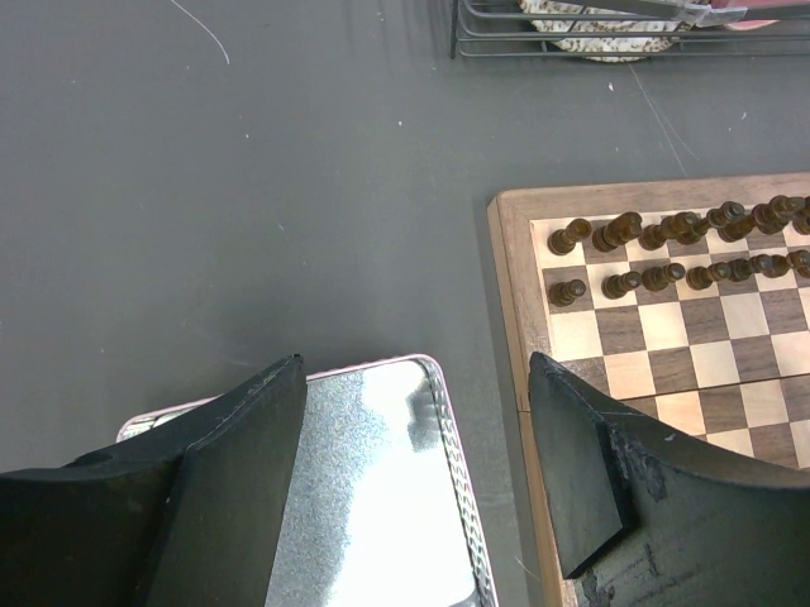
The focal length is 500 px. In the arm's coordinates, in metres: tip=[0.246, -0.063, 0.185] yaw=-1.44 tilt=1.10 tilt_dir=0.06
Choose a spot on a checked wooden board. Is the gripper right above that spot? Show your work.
Checked wooden board: at (713, 361)
Where the gripper would land: (379, 394)
Offset right in the picture ≈ 0.217 m
Offset up in the picture ≈ 0.021 m
Picture right, in the arm's axes = (cos(yaw), sin(yaw)) = (cos(-1.44), sin(-1.44)) = (0.130, -0.991)
Picture up, in the arm's axes = (-sin(yaw), cos(yaw)) = (0.991, 0.130)
Move = offset right · picture right + offset up · picture up = 0.217 · (0.130, -0.991) + 0.021 · (0.991, 0.130) = (0.049, -0.212) m
New position = tip + move = (0.246, -0.063) + (0.049, -0.212) = (0.295, -0.275) m
Length of the move = √(0.049² + (-0.212)²) = 0.218 m
Lined up (within 0.02 m)? 0.218 ≥ 0.02, so no
